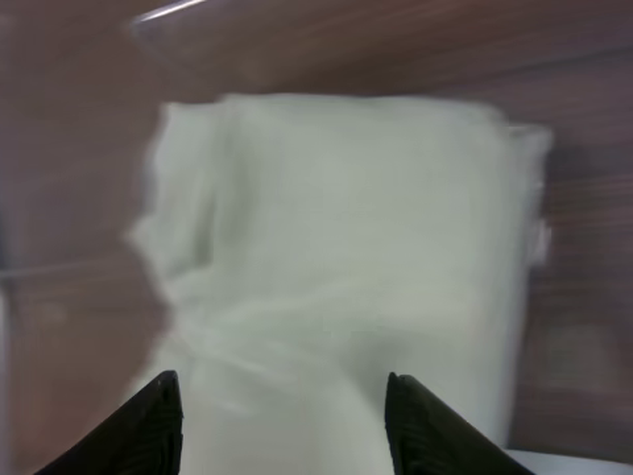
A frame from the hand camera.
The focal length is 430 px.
Point 85,284 to point 550,172, how far?
1. 55 centimeters
2. 28 centimeters
3. 7 centimeters
4. 14 centimeters
2

Does point 194,20 fall at a range of less than 20 centimeters from the camera?
1. No
2. Yes
1

I want to know how far point 106,173 is from point 449,149.
1. 50 centimeters
2. 10 centimeters
3. 109 centimeters
4. 23 centimeters
4

Compare point 85,284 with point 542,412: which one is closer to the camera?
1. point 542,412
2. point 85,284
1

How far away from the viewer does point 449,149 sit?
1. 14 centimeters
2. 8 centimeters
1

I'd like to know which is nearer the camera: point 377,244 or point 106,173.
1. point 377,244
2. point 106,173
1

What's the distance to point 550,172 from the camera position?
1. 18 centimeters
2. 73 centimeters
3. 36 centimeters
1

In the actual world, point 542,412 is how far from point 377,244?
1. 20 centimeters
2. 3 centimeters
3. 11 centimeters
4. 6 centimeters
3

